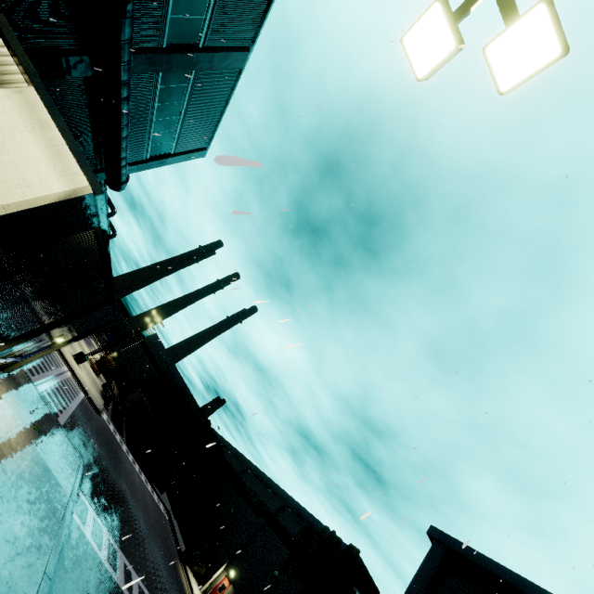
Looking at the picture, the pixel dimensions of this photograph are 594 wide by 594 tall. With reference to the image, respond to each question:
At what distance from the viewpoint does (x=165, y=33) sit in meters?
11.1

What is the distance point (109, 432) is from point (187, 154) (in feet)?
95.3

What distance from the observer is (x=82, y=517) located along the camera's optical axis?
13.6m

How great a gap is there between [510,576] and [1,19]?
2831cm

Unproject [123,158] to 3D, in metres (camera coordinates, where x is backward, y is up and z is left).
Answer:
(-15.02, 7.02, 8.76)

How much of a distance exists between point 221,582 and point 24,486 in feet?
84.4

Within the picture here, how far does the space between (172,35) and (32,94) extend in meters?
12.4

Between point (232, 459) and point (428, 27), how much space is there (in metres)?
51.3

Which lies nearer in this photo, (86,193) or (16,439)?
(86,193)

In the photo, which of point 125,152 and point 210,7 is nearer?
point 210,7

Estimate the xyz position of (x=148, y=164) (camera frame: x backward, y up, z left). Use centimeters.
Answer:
(-1866, 831, 930)

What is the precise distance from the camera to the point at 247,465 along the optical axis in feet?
136

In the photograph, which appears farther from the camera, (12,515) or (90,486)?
(90,486)

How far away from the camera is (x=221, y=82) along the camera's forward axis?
15023mm

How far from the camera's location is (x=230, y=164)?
0.81 metres

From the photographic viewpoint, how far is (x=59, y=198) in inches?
100

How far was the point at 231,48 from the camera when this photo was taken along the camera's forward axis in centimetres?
1313

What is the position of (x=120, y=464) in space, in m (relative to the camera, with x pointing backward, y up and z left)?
(-27.03, -15.25, 16.09)

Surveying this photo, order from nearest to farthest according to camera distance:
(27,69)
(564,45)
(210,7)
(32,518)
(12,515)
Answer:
(27,69)
(564,45)
(12,515)
(32,518)
(210,7)

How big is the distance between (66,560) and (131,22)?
17.8 m

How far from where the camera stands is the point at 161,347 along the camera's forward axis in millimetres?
57781

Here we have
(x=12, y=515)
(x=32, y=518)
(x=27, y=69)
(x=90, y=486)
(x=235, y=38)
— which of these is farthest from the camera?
(x=90, y=486)

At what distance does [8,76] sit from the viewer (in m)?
2.64
